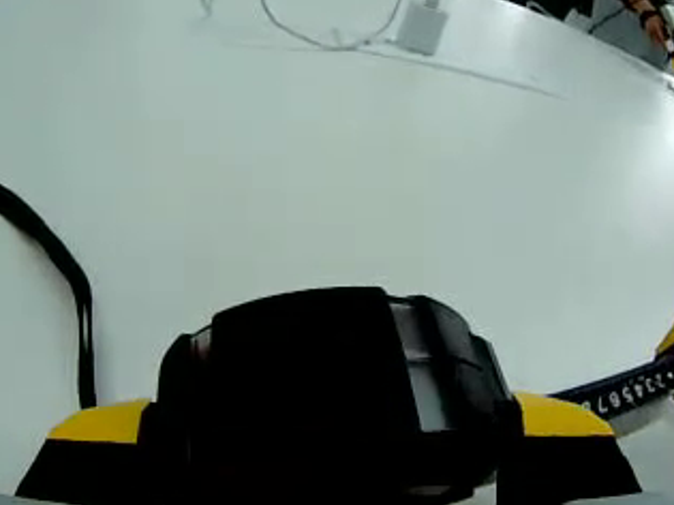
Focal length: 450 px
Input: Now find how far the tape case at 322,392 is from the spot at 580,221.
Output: approx. 303 mm
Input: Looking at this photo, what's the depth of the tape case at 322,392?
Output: approx. 78 mm
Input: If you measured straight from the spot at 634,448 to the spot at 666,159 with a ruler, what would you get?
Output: approx. 493 mm
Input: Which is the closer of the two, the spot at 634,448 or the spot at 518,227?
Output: the spot at 634,448
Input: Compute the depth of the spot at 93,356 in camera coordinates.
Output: approx. 144 mm
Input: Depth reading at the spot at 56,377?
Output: approx. 141 mm
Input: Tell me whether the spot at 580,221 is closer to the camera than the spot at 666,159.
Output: yes
